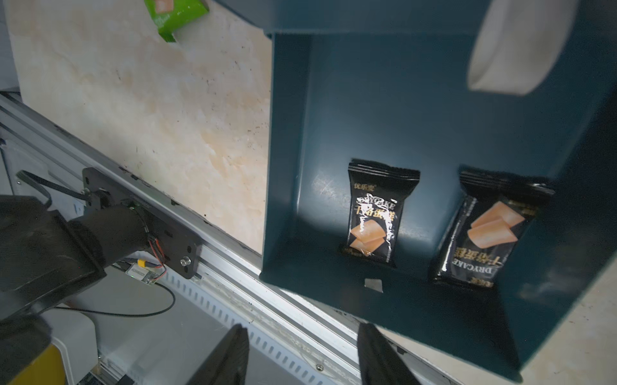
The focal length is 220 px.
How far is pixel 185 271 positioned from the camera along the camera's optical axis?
0.975 ft

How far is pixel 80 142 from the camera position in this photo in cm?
31.2

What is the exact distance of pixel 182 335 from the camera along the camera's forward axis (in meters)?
0.372

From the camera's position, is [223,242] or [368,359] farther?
[223,242]

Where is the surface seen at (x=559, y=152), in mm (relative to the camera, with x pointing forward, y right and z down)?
(137, 163, -29)

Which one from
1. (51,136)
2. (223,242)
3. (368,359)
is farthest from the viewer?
(51,136)

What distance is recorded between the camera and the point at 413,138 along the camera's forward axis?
16.2 cm

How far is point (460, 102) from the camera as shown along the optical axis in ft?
0.479

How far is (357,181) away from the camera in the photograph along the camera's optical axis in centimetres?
17.6

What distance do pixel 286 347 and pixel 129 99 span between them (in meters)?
0.352

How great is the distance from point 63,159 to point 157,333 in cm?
31.0

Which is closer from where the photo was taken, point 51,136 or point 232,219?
point 232,219

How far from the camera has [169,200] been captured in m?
0.286

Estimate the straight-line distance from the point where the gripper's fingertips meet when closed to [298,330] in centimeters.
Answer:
21.2

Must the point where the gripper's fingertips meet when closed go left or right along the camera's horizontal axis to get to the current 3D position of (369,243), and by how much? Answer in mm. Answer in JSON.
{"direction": "right", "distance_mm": 52}

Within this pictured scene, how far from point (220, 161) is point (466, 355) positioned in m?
0.260

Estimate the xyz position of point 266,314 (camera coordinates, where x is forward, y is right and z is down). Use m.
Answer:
(0.288, -0.050, 0.141)

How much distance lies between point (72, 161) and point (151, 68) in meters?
0.209

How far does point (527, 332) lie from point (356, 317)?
0.104 m

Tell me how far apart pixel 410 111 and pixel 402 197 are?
0.060 metres

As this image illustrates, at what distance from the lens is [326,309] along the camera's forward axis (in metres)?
0.250

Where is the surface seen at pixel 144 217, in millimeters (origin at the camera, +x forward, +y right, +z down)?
(281, -208, 21)

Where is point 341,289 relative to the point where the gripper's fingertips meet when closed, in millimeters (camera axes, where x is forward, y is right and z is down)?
(81, 25, 16)

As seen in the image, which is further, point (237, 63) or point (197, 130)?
point (197, 130)

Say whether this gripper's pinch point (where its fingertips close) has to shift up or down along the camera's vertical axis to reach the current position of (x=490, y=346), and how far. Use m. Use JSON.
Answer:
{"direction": "down", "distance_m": 0.043}

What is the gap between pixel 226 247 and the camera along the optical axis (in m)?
0.276

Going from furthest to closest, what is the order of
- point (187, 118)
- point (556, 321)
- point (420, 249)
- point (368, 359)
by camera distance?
point (187, 118) → point (420, 249) → point (556, 321) → point (368, 359)
